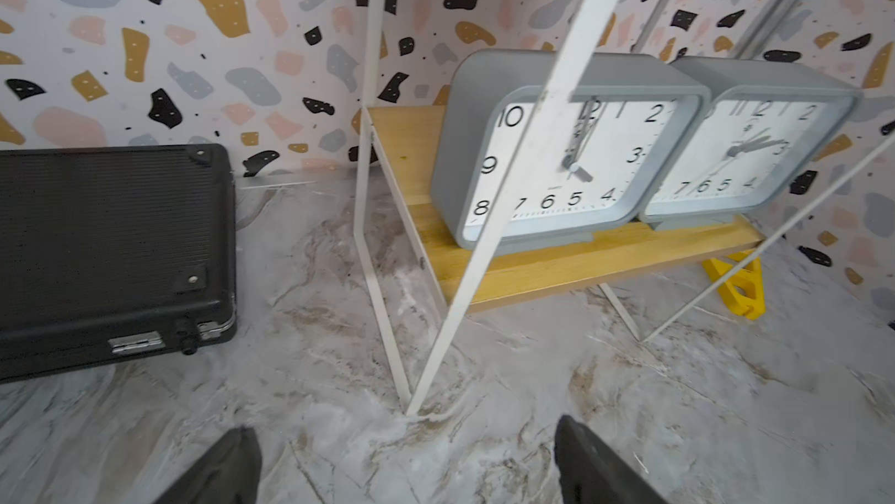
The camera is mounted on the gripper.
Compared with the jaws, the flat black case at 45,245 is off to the left.
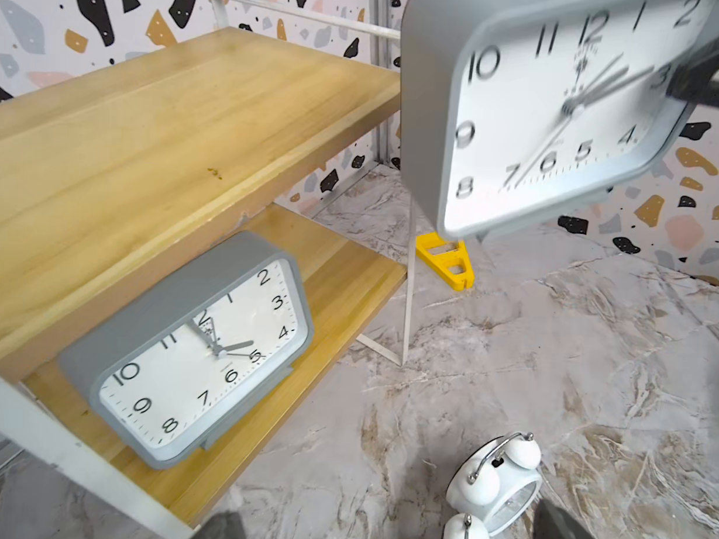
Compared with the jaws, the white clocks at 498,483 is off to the right.
